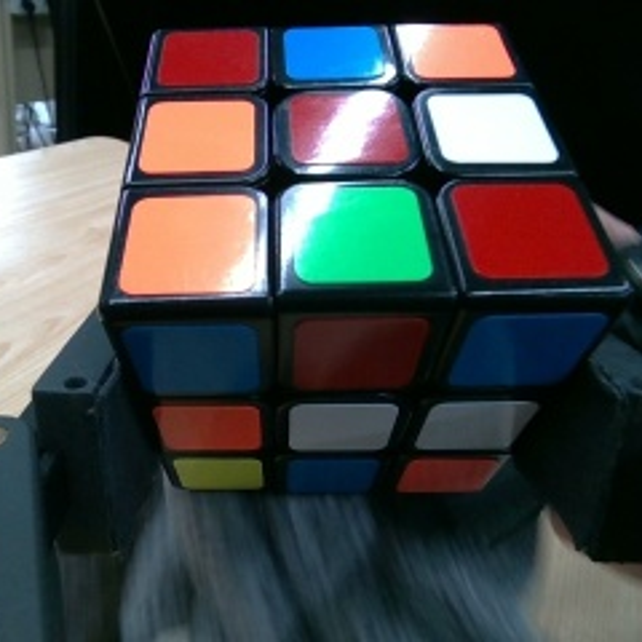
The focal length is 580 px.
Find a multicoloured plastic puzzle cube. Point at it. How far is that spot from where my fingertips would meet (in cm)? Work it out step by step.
Where the fingertips would meet: pixel (319, 359), depth ~ 11.4 cm
Multicoloured plastic puzzle cube: pixel (367, 287), depth ~ 6.8 cm
Ahead = object depth - fingertip depth = 6.8 - 11.4 = -4.6 cm
Right of the fingertips ~ 0.2 cm
Down from the fingertips ~ -1.1 cm
Straight-line distance = sqrt(ahead**2 + right**2 + down**2) = sqrt((-4.6)**2 + 0.2**2 + (-1.1)**2) = 4.7 cm
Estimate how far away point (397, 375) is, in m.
0.08
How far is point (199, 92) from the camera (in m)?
0.09
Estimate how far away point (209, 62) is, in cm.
9.1
